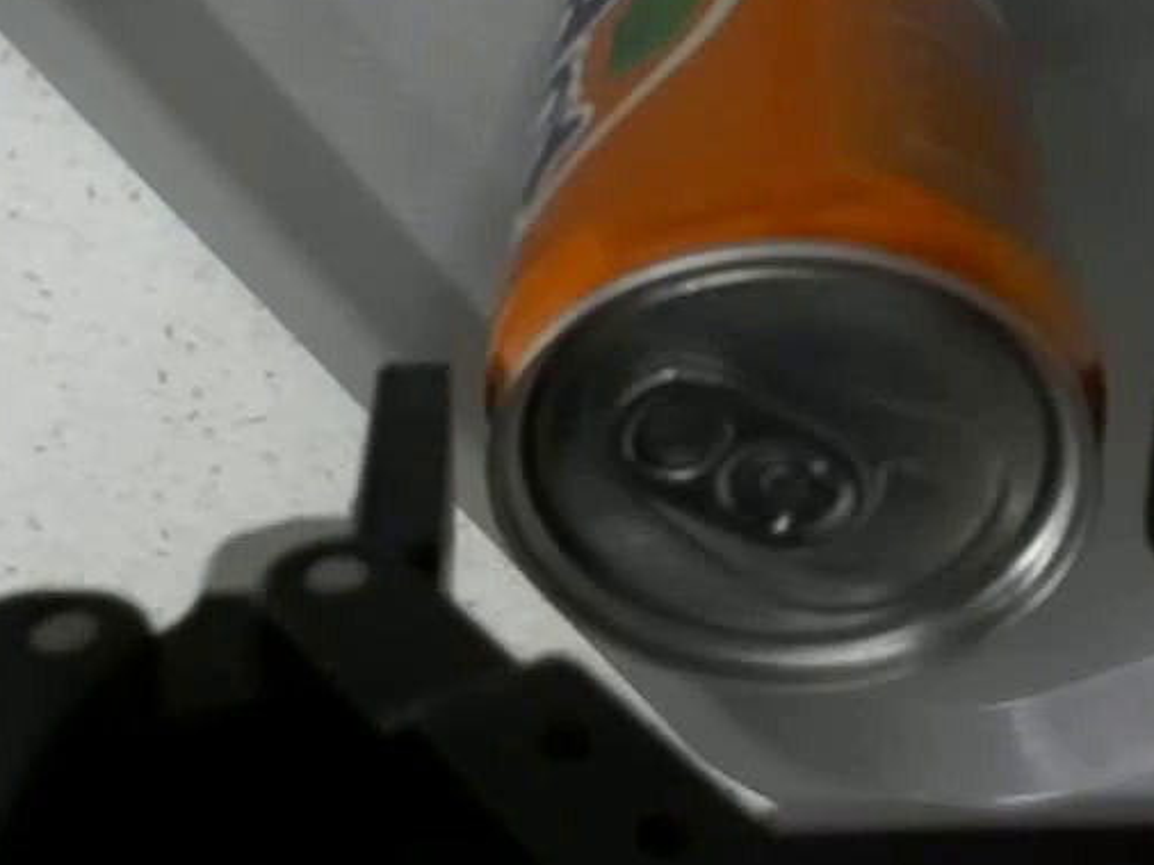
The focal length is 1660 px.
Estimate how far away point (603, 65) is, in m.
0.17
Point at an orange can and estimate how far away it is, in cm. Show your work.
Location: (794, 384)
Edge pixels: (516, 233), (1043, 233)
Apparent span = 1043 - 516 = 527 px
Real span ≈ 4.7 cm
Depth = focal length · real span / apparent span = 1660 · 4.7 / 527 = 14.8 cm
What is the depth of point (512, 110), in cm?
25.1
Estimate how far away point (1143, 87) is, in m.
0.24
